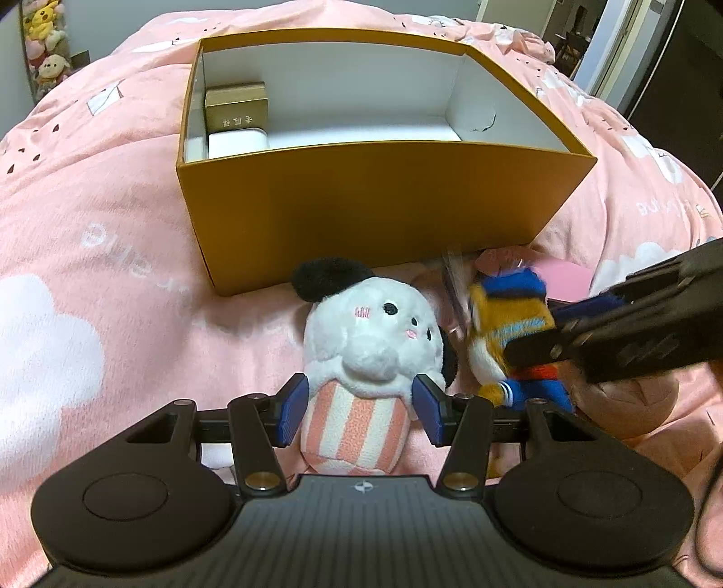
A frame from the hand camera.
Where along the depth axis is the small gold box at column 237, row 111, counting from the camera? 251 mm.
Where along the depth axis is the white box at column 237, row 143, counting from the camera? 256 mm.
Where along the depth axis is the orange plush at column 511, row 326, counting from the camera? 184 mm.
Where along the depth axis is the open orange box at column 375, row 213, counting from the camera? 191 mm.
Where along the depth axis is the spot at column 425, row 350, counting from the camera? 156 mm.
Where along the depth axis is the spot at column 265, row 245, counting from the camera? 183 mm.
